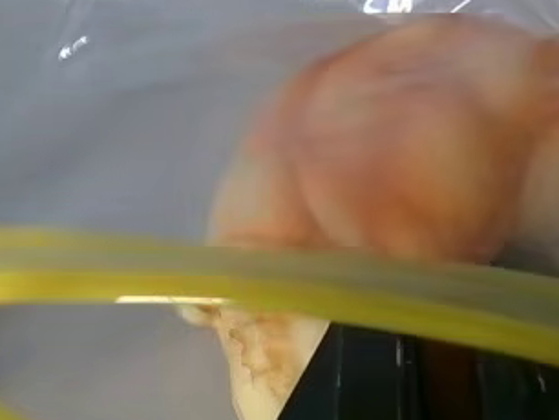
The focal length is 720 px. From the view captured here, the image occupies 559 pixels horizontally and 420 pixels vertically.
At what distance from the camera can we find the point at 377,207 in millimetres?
79

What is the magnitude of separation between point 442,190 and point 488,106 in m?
0.015

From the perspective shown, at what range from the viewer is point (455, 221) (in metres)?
0.077

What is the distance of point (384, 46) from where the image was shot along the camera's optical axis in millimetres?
99

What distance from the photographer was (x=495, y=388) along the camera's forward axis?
64mm

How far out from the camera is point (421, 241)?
7.6cm

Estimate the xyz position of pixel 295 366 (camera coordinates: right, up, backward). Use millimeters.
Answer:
(2, -19, -86)

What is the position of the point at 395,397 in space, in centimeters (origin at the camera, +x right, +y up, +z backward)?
(1.1, -1.7, -6.4)

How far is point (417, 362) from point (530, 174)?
2.9 cm

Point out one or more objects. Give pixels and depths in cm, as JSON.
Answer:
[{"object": "orange snack", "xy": [442, 145], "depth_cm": 8.1}]

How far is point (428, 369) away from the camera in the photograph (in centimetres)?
7.0

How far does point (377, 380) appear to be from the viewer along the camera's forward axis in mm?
66

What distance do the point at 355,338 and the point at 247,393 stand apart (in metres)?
0.031

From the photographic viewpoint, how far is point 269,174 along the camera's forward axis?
92 mm
